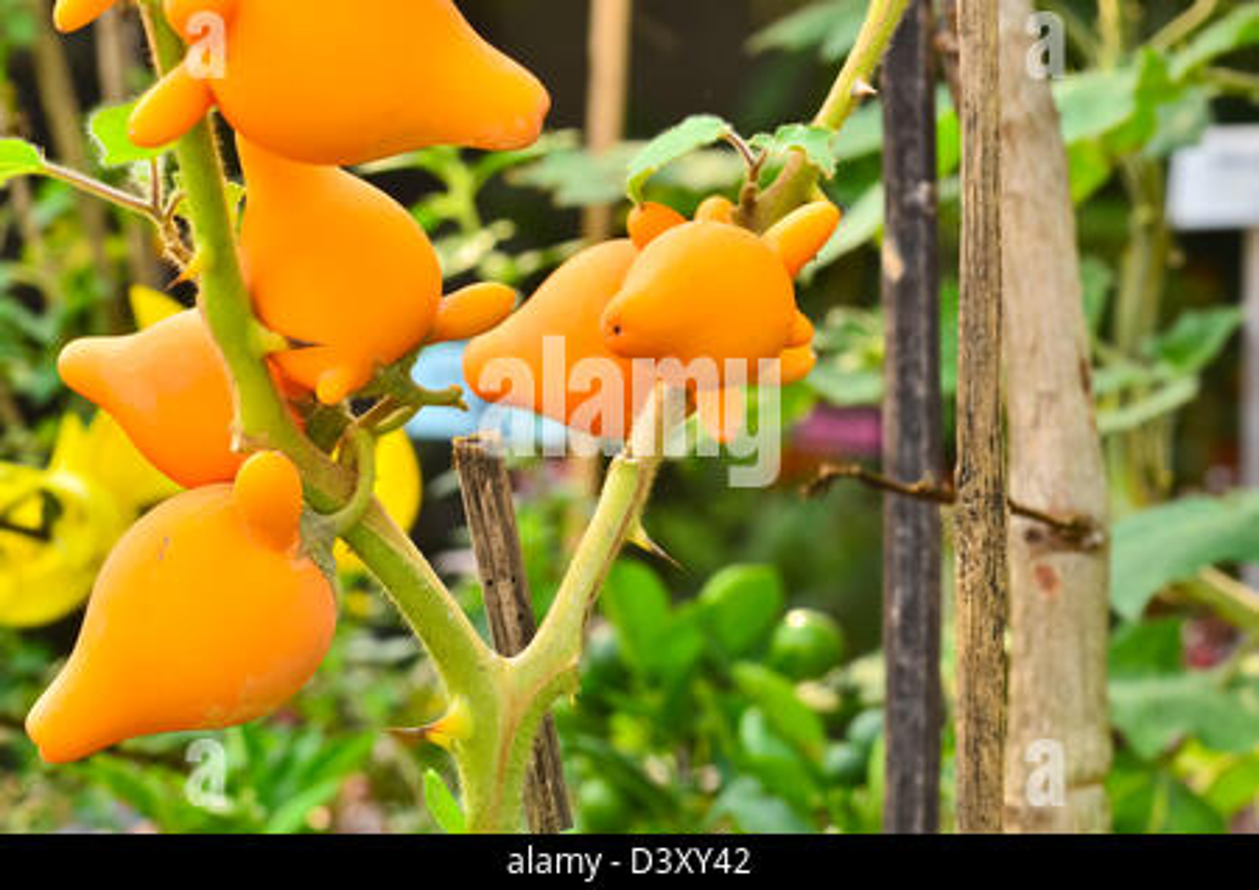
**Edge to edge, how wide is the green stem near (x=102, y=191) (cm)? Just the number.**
0.3

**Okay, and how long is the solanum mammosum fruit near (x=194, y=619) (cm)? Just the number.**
5.7

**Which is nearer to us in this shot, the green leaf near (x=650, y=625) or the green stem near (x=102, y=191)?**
green stem

